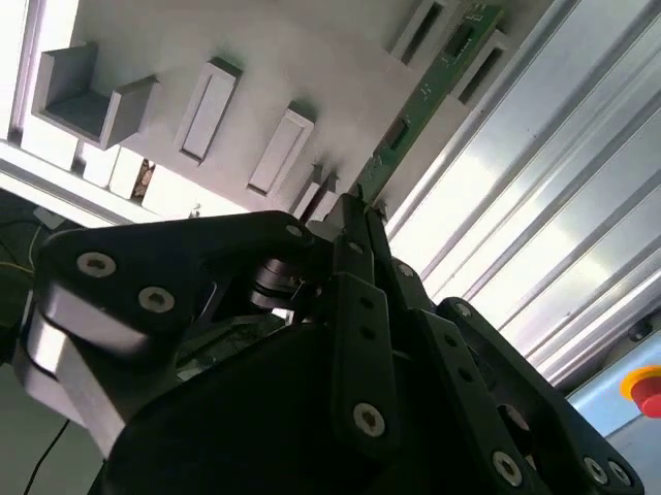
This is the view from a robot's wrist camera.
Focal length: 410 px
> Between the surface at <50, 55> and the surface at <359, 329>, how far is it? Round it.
20 cm.
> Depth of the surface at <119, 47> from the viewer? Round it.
22 cm.
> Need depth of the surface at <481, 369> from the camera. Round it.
11 cm.
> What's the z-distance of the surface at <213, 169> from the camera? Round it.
25 cm.
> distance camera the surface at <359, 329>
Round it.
9 cm.
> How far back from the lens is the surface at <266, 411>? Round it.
7 cm.
